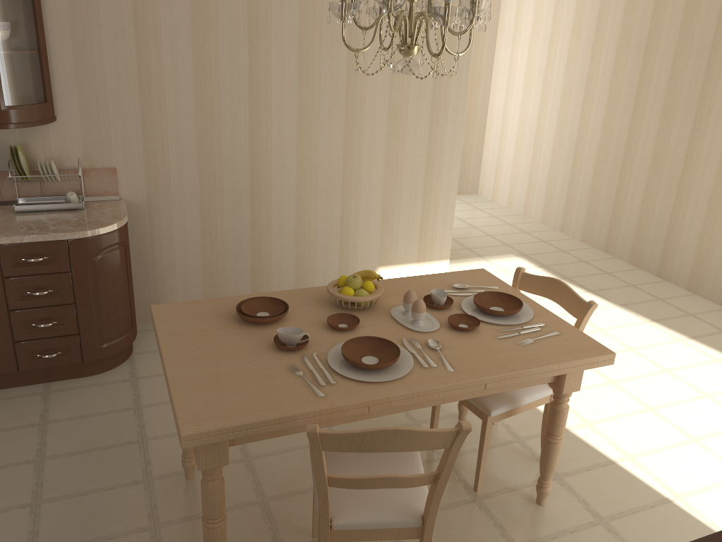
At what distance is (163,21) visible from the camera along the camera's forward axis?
11.3 feet

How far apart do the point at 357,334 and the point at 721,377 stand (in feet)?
8.61

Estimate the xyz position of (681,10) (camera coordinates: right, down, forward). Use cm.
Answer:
(249, -202, 485)

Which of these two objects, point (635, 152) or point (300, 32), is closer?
point (300, 32)

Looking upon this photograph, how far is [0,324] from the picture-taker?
3112 mm

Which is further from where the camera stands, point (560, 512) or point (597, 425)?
point (597, 425)

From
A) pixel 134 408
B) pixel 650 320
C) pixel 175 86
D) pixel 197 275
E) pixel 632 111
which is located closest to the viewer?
pixel 134 408

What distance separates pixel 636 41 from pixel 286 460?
4559 mm

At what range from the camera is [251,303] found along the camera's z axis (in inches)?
98.0

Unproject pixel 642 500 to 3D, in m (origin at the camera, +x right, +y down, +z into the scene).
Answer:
(1.22, 1.00, 2.71)

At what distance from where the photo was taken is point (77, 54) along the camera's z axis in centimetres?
335

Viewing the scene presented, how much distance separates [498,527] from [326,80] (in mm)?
2732

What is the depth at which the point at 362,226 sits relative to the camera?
4.38 m

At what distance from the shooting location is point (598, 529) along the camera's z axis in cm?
254

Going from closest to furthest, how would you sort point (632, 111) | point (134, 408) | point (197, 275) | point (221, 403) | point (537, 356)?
point (221, 403)
point (537, 356)
point (134, 408)
point (197, 275)
point (632, 111)

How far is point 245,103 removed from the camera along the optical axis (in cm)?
377

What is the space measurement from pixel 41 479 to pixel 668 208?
15.8ft

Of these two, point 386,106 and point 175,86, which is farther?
point 386,106

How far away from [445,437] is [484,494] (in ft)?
3.62

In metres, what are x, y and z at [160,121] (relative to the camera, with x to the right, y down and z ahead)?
(-1.16, -0.87, 3.62)

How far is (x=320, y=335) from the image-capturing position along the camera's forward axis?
232cm

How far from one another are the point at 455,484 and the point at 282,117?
239 cm

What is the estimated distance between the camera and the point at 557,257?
563cm
